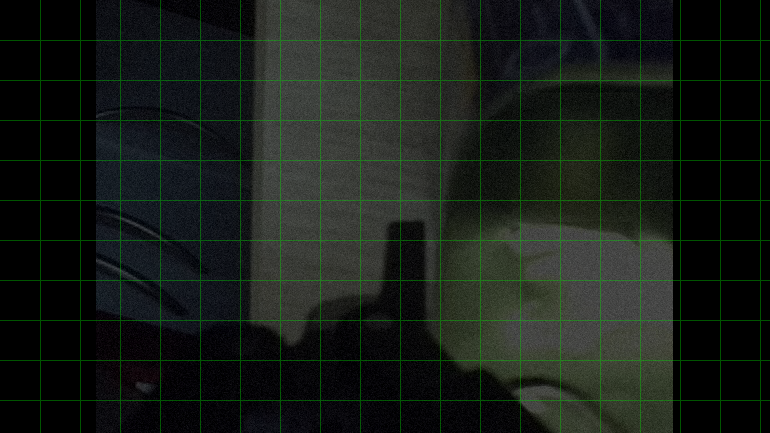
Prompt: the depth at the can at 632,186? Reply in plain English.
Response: It's roughly 4.5 inches from the lens.

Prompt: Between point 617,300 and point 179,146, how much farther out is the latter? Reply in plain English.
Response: Around 24.1 inches, I think.

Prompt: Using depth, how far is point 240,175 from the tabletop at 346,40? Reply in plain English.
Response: It's about 21.6 inches.

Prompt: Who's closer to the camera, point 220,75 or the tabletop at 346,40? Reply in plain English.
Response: The tabletop at 346,40 is the nearer one.

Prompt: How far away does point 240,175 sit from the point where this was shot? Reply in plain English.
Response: 28.8 inches or so.

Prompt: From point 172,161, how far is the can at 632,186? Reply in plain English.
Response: Around 25.1 inches, point to point.

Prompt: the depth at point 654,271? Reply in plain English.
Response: Approximately 4.7 inches.

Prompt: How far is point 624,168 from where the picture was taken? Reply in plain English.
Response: About 4.4 inches from the camera.

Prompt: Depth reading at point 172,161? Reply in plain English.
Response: About 28.1 inches.

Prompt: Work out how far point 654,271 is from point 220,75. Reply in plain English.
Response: Roughly 31.2 inches.

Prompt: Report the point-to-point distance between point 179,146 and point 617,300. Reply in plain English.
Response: I get 25.7 inches.

